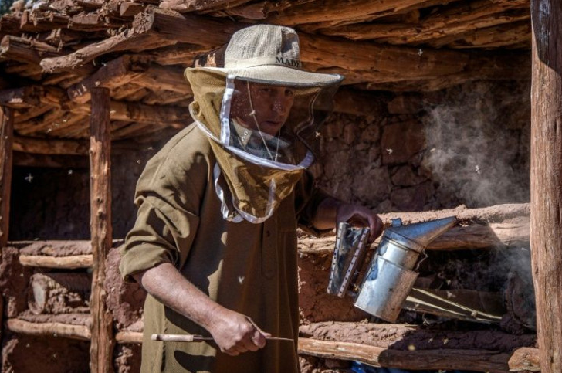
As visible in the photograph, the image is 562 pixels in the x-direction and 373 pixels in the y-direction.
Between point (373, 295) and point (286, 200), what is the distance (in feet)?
1.89

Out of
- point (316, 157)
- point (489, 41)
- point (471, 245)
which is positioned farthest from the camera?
point (489, 41)

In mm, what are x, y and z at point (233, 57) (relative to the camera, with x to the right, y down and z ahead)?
(-191, -519, 2971)

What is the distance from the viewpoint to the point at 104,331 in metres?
6.65

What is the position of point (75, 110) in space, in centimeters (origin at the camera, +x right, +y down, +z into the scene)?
(-213, -78, 762)

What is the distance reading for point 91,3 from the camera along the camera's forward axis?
5673 millimetres

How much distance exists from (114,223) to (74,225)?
0.97m

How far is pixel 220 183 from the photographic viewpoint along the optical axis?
2893 millimetres

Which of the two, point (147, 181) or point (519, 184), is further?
point (519, 184)

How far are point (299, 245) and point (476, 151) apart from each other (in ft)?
5.54

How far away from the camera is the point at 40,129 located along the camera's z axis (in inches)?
351

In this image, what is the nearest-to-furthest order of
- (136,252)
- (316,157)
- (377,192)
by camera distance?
(136,252) < (316,157) < (377,192)

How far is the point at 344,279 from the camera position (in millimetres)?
3168

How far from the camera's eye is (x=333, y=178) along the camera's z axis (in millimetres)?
6781

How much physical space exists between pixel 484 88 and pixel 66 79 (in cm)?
394

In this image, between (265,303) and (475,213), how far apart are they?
189cm

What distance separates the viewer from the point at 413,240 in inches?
131

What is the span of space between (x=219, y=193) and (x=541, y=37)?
170 centimetres

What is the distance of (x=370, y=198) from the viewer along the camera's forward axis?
21.5ft

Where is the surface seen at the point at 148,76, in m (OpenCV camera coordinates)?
(-1.10, -0.92, 6.13)

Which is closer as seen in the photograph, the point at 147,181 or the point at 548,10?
the point at 147,181

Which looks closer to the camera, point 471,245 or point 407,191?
point 471,245

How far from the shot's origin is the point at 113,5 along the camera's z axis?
534cm
